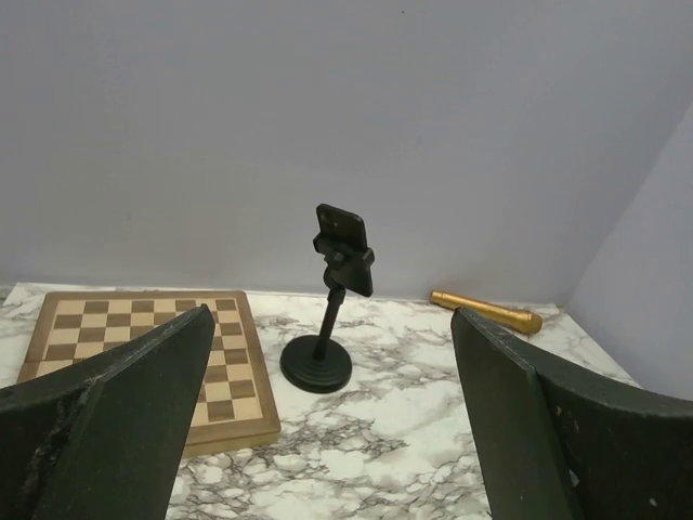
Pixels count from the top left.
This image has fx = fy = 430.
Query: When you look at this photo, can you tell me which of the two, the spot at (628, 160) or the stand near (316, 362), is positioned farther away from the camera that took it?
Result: The spot at (628, 160).
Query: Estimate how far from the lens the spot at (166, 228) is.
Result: Approx. 678 millimeters.
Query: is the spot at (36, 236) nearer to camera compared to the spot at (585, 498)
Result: No.
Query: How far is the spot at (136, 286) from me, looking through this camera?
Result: Approx. 719 millimeters.
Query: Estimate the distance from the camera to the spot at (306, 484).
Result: Approx. 493 millimeters.
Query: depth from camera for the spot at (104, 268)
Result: Approx. 687 millimeters.
